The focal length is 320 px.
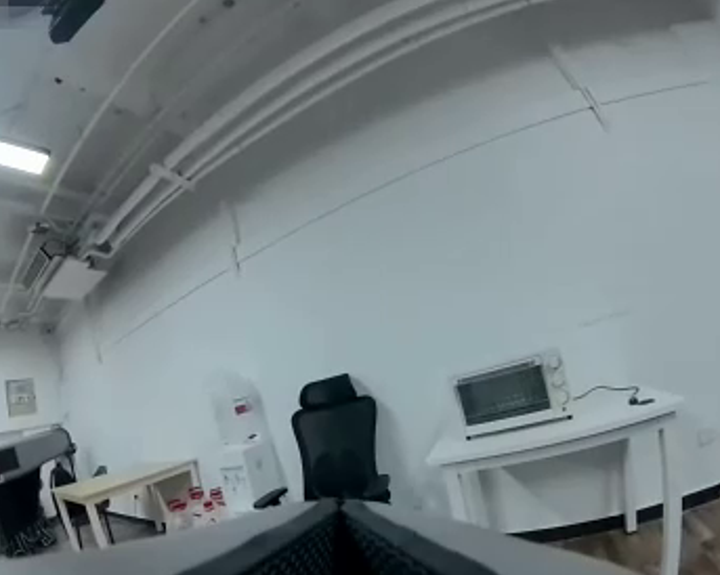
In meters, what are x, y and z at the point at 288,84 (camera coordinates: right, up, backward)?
(-0.406, 1.220, -1.762)

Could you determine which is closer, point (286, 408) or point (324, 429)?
point (324, 429)

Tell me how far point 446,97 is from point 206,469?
3.20 m

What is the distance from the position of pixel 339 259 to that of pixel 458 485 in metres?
1.40

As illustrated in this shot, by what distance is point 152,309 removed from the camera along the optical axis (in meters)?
2.71

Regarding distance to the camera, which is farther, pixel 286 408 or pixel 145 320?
pixel 145 320

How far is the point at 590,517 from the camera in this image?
1115 mm

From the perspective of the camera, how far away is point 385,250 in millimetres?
1826

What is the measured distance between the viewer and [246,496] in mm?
1608

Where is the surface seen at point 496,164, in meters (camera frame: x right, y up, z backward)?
(0.735, 0.682, -1.654)

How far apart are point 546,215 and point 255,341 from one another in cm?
192.9

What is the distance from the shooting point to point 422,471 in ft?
4.95

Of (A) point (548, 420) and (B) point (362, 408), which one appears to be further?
(B) point (362, 408)

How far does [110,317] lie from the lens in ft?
10.14

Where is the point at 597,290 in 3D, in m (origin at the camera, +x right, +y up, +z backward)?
(1.140, 0.024, -1.346)

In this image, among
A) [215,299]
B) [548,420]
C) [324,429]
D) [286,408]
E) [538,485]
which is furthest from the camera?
[215,299]

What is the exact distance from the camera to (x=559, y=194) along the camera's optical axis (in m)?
1.49

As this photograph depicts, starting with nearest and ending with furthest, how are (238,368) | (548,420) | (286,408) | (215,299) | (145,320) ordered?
(548,420) < (286,408) < (238,368) < (215,299) < (145,320)

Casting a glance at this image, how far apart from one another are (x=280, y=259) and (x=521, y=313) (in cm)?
151.8

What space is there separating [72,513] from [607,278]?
410.3cm

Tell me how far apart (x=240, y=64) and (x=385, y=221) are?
1.81 meters

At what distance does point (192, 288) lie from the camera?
2476 millimetres

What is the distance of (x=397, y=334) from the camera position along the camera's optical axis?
170.9 cm
